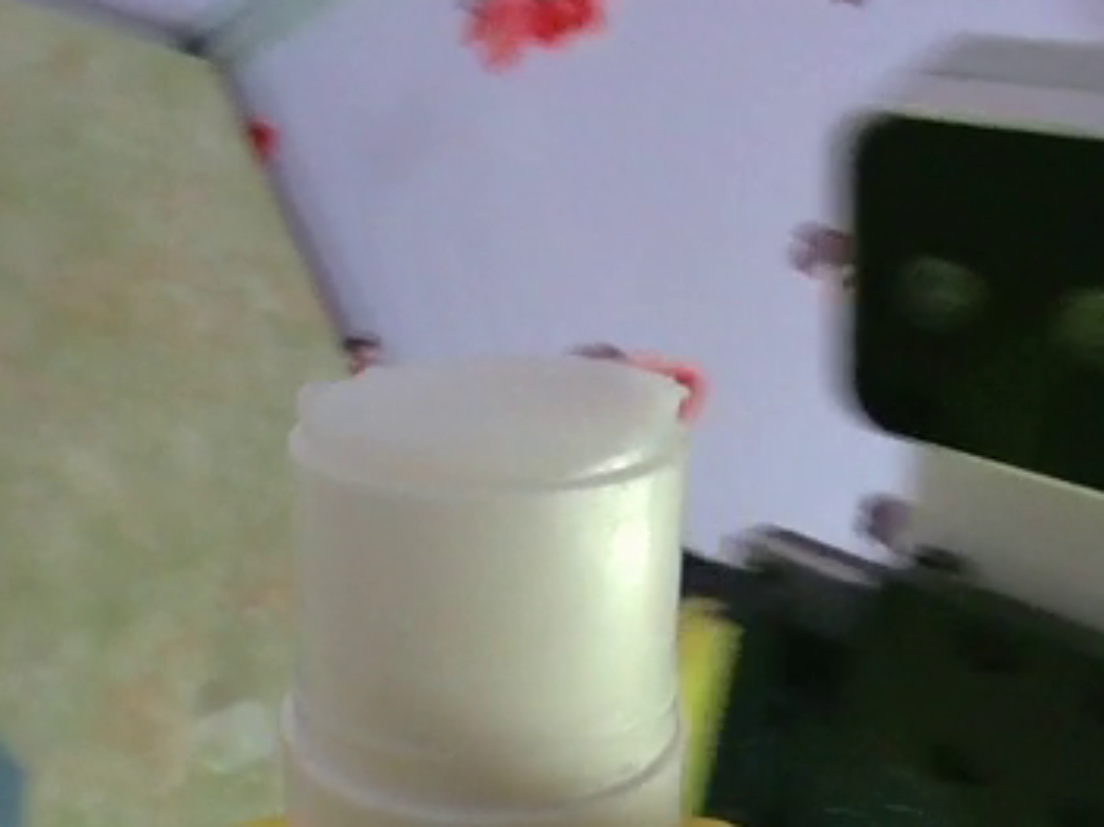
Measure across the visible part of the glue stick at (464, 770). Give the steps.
Actual span: about 2.2 cm
Opposite edges: (287, 768), (680, 773)
Span in pixels = sqrt((680 - 287)^2 + (773 - 768)^2) = 393 px
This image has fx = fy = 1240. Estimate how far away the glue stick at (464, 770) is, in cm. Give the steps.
Distance from the camera = focal length * actual span / span in pixels = 1240 * 2.2 / 393 = 6.9 cm
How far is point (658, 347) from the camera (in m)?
0.790
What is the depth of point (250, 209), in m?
0.802
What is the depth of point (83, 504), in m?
0.547
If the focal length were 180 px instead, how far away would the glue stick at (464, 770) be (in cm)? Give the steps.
Distance from the camera = focal length * actual span / span in pixels = 180 * 2.2 / 393 = 1.0 cm
